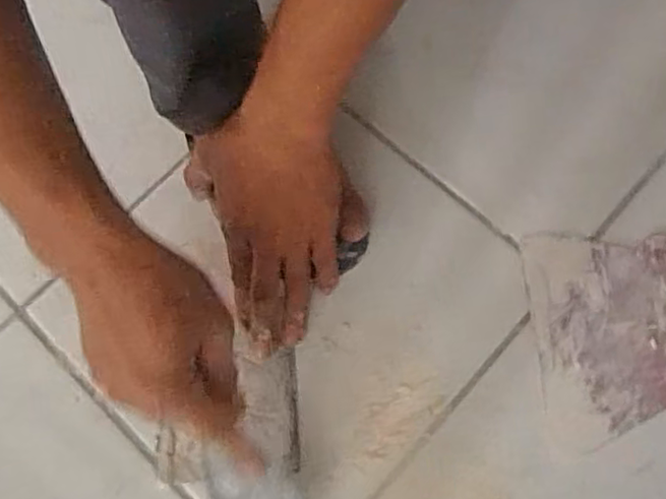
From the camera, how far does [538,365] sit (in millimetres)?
485

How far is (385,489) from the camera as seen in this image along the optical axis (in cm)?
47.3

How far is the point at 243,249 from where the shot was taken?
480mm

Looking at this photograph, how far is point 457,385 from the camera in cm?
49.0

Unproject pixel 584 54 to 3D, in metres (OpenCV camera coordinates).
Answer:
(0.225, -0.175, 0.557)

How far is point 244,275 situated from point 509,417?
0.222m

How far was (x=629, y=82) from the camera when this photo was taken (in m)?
0.548

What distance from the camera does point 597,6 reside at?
0.563 metres

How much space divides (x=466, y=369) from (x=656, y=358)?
143 mm

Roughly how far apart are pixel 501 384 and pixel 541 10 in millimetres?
334

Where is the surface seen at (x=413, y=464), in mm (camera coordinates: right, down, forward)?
(60, 155, 475)

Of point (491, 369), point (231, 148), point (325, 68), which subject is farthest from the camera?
point (491, 369)

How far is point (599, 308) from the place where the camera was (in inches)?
19.32

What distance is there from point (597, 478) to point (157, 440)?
0.321 metres

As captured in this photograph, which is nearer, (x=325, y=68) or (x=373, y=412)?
(x=325, y=68)

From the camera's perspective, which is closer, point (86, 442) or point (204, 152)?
point (204, 152)

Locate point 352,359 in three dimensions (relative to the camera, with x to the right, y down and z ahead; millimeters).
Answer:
(17, 83, 503)

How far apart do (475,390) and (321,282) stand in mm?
142

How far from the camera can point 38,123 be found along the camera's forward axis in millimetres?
357

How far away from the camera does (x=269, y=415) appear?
496 mm

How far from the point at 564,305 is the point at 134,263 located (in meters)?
0.316

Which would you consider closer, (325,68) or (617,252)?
(325,68)

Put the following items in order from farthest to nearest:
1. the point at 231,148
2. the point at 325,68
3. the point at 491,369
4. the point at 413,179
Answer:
the point at 413,179 → the point at 491,369 → the point at 231,148 → the point at 325,68
